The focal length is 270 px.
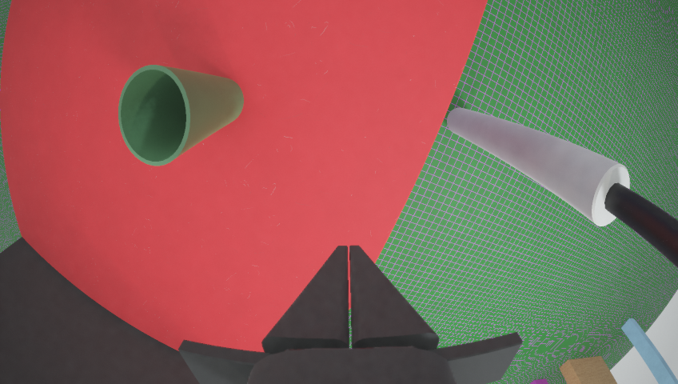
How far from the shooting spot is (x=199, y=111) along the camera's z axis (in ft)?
0.483

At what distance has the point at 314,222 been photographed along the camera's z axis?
27.9 centimetres

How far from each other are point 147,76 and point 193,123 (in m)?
0.054

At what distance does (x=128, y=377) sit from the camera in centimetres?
31.7

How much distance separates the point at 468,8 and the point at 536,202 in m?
1.009

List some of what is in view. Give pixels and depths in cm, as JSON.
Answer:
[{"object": "cup", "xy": [165, 111], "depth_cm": 18.1}]

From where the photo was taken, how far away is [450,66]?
212 mm

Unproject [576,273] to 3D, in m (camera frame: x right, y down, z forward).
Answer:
(1.308, 0.448, 1.036)

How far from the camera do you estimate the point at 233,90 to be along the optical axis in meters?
0.208

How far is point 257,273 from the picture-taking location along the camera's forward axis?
312mm

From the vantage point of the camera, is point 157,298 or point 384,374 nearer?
point 384,374

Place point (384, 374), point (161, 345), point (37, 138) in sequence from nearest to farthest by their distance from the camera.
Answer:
1. point (384, 374)
2. point (37, 138)
3. point (161, 345)

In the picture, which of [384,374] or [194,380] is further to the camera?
[194,380]

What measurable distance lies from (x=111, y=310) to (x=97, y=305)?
2.21 inches

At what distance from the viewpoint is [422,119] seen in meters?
0.233

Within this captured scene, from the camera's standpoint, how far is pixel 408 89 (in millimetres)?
223

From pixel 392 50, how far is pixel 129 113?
217 mm

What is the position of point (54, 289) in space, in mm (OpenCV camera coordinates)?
(-681, 233, 355)
